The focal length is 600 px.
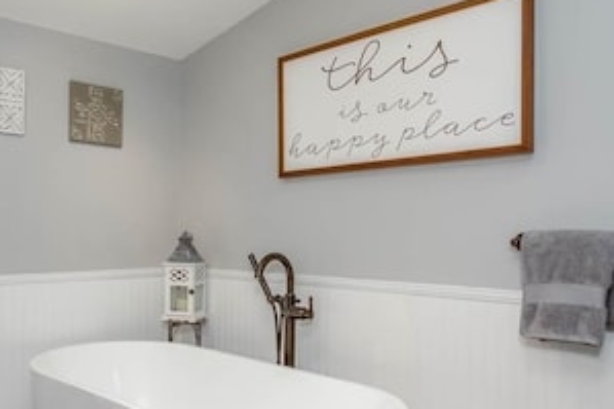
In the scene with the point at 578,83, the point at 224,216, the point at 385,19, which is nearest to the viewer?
the point at 578,83

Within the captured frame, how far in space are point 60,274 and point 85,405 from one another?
3.17 feet

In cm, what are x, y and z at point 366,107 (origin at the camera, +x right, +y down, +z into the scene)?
(22, -39, 253)

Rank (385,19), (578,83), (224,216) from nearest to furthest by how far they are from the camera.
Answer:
(578,83) → (385,19) → (224,216)

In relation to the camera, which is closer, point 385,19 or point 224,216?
point 385,19

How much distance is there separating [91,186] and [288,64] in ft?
3.72

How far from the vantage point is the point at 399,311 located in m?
2.42

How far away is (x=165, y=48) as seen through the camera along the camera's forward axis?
125 inches

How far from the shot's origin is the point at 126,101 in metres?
3.07

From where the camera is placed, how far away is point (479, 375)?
87.3 inches

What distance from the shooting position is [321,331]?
265cm

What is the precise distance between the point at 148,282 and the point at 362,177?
1.34m

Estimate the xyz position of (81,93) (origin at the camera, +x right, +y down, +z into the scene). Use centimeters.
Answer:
(-112, -54, 286)

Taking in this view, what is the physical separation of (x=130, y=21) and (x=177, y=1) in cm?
27

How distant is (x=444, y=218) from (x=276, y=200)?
858mm

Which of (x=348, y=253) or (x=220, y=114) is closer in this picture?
(x=348, y=253)

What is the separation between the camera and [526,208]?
7.03 feet

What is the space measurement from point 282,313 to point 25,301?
3.91ft

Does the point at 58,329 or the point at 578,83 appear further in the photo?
the point at 58,329

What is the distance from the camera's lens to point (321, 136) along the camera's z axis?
267 centimetres

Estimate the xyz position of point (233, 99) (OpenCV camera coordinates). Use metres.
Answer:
(-0.39, -0.53, 3.08)

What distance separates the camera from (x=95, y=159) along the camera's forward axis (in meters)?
2.93

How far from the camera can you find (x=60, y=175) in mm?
2779
